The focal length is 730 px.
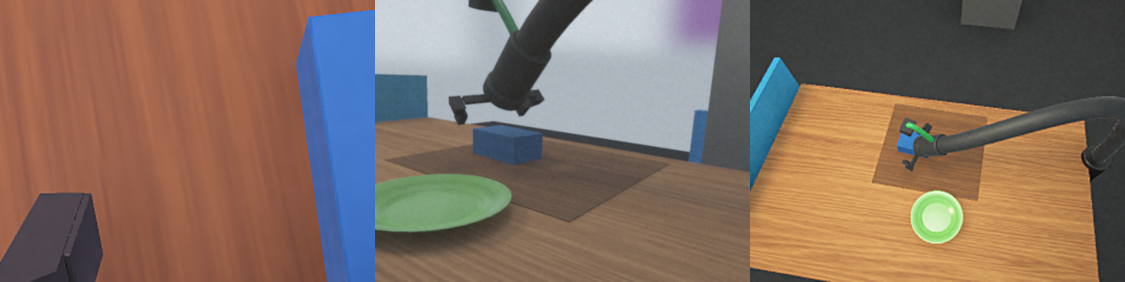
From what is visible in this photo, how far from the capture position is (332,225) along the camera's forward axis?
0.187 metres

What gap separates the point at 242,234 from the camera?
0.716 ft

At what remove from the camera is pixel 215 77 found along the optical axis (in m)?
0.228

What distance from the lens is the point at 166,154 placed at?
0.736 feet

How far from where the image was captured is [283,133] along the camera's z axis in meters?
0.223

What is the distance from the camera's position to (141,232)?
0.723ft

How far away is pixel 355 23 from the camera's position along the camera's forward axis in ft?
0.600

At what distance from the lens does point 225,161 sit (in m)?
0.223

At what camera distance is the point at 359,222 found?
17.4cm
